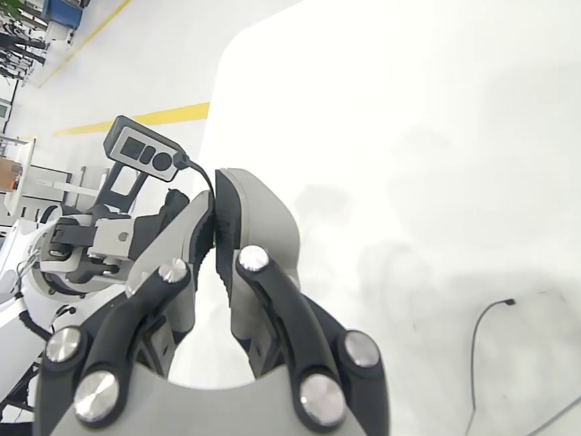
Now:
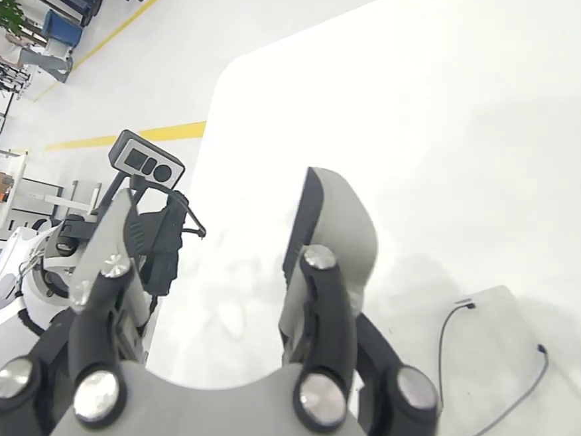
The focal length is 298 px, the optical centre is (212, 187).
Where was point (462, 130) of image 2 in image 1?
[503, 100]
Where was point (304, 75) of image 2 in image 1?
[315, 46]
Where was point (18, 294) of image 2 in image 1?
[18, 295]
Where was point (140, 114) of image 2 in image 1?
[146, 96]
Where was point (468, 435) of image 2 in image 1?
out of view
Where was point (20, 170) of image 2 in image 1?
[29, 157]
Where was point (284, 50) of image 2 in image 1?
[293, 18]
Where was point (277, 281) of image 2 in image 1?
hidden
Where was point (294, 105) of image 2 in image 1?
[304, 80]
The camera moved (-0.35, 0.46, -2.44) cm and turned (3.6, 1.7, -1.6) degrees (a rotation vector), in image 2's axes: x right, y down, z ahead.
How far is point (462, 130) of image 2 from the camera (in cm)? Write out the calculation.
Same point in image 1: (503, 100)
Lens distortion: small
Corrected for the turn = (503, 100) rotated by (-3.6, -1.7, 1.6) degrees = (484, 130)
Parallax in x = 484 - 462 = 22 px
Pixels from centre = 484 - 212 = 272 px
Depth = (focal length * move right - pixels from centre * move ahead) / parallax = (298 * (-0.35) - 272 * (-2.44)) / 22 = (-104.3 - (-663.68)) / 22 = 559.38 / 22 = 25.4 cm
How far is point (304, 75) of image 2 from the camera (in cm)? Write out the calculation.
Same point in image 1: (315, 46)
Lens distortion: small
Corrected for the turn = (315, 46) rotated by (-3.6, -1.7, 1.6) degrees = (306, 72)
Parallax in y = 72 - 75 = -3 px, too small to triangulate
Depth: about 40.1 cm
